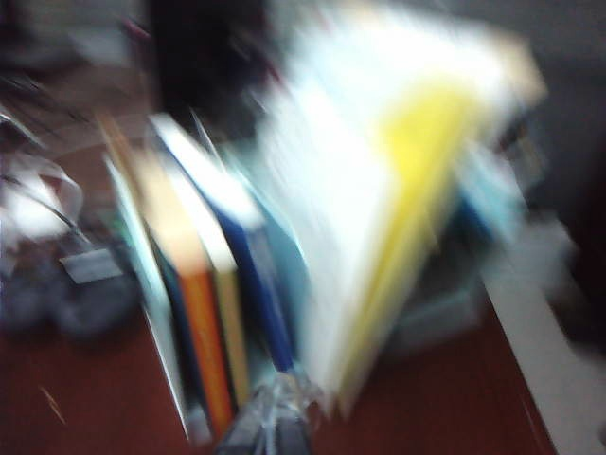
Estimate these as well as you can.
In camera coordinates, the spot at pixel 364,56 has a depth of 39.1 cm.
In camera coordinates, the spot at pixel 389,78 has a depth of 34.4 cm.
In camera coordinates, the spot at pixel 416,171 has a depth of 28.5 cm.
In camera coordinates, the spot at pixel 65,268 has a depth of 54.3 cm.
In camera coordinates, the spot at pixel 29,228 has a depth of 66.0 cm.
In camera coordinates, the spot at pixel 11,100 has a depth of 104.2 cm.
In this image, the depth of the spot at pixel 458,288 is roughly 47.3 cm.
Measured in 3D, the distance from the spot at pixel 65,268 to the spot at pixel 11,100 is 74.4 cm.
